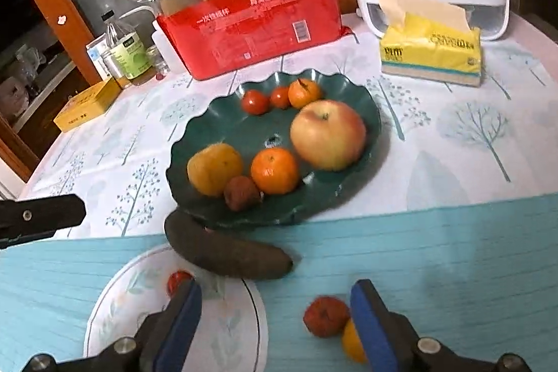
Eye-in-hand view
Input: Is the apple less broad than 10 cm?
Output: yes
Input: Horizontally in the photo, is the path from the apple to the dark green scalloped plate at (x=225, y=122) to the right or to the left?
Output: left
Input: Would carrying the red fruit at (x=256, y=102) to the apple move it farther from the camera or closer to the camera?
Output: closer
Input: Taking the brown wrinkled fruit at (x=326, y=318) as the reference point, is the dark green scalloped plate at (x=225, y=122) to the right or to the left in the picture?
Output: left
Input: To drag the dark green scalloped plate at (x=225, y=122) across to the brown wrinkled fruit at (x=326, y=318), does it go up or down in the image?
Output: down
